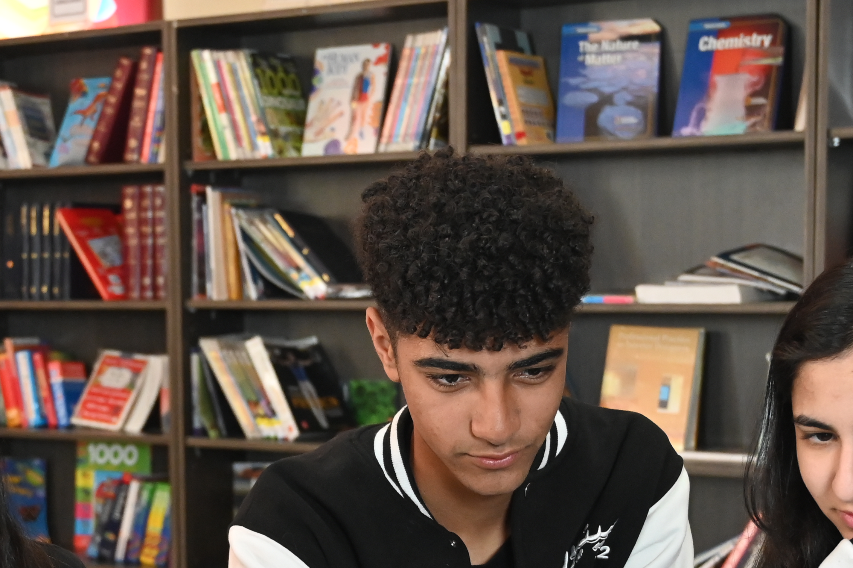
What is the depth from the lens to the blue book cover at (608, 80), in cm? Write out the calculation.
Edges: (608, 21), (608, 138)
Real span parallel to the image plane ≈ 26.7 cm
Span in pixels = 138 − 21 = 117 px
Focal length ≈ 1690 px
Distance = focal length × real span ÷ span in pixels = 1690 × 26.7 ÷ 117 = 385.7 cm
